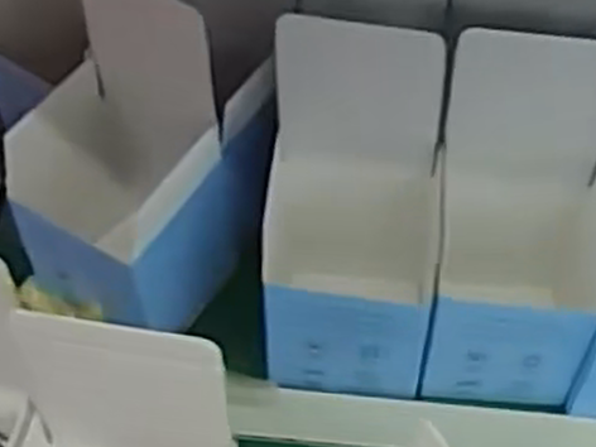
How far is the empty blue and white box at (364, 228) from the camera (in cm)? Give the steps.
Edges: (366, 22), (339, 392)
Real size ~ 23.9 cm
Apparent size = sqrt((366 - 339)**2 + (392 - 22)**2) = 371 px
Focal length ~ 1010 px
Distance = focal length * real size / apparent size = 1010 * 23.9 / 371 = 65.1 cm
